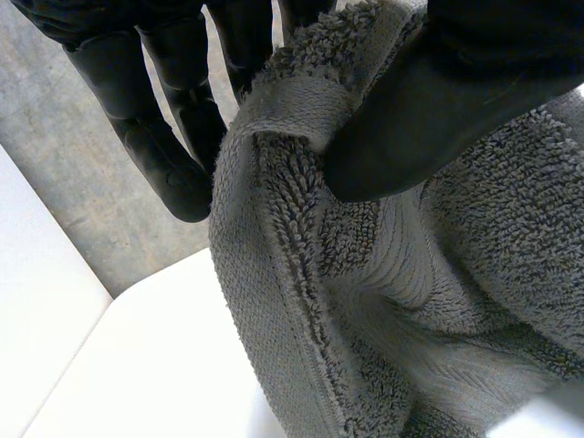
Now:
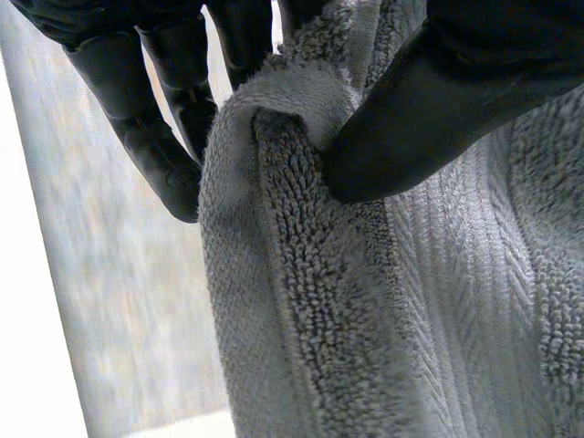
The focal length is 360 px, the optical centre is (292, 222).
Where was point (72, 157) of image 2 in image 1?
out of view
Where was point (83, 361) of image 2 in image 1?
[69, 220]
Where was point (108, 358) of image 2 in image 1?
[92, 212]
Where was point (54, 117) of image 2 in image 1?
out of view
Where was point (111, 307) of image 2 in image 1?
[75, 160]
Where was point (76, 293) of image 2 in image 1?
[32, 152]
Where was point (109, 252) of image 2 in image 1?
[47, 99]
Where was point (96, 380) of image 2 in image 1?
[90, 236]
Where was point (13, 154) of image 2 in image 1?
out of view
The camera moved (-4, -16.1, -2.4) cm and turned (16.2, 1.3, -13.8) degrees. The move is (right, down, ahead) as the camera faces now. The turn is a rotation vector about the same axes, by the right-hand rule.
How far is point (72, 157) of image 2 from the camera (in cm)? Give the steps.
In image 1: out of view, so can't triangulate
Depth ≈ 56.8 cm
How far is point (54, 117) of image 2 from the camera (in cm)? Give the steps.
In image 1: out of view, so can't triangulate
Depth ≈ 56.4 cm
